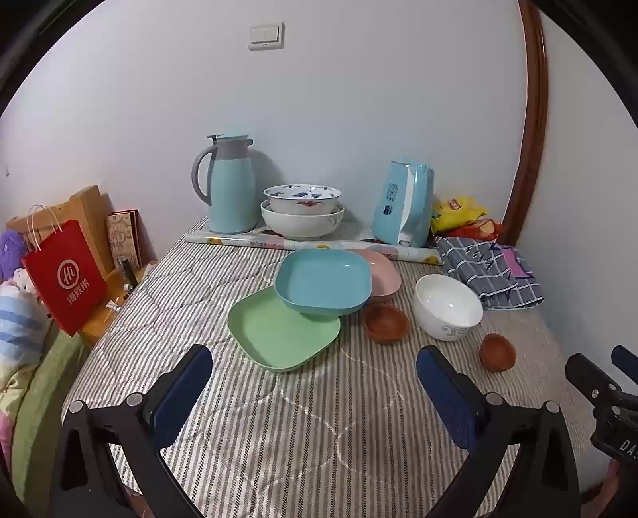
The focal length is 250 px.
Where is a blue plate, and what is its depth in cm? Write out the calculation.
Location: (318, 281)
Edges: (275, 278), (371, 284)
Apparent size = √((371 - 275)² + (284 - 278)²) = 96 px
Actual size ≈ 14.5 cm
Distance = focal length × actual size / apparent size = 250 × 14.5 / 96 = 37.8 cm
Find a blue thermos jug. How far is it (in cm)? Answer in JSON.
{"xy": [231, 191], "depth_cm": 51.8}
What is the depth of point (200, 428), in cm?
22.0
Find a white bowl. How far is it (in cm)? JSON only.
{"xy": [446, 308], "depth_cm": 37.7}
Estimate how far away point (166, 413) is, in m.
0.061
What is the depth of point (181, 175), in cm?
61.3
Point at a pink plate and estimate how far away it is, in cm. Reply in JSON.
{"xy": [386, 279], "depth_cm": 45.3}
